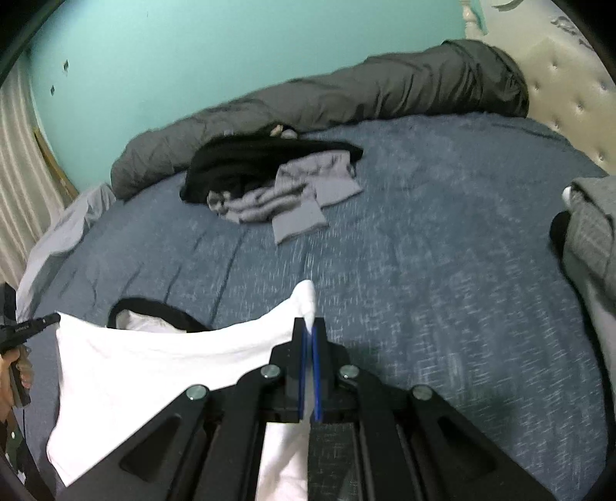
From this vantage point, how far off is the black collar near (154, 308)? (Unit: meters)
About 0.255 m from the camera.
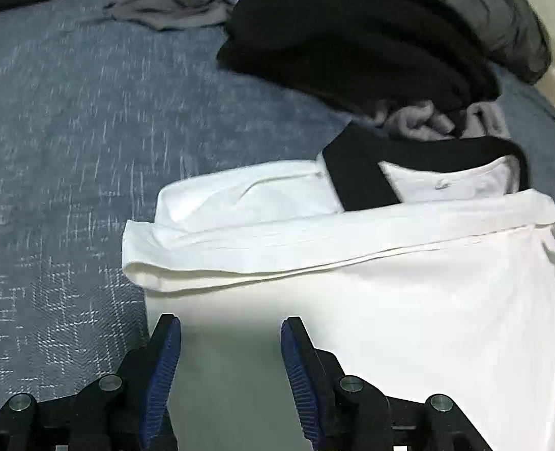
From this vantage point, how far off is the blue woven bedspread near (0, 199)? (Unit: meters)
About 0.129 m from the camera.
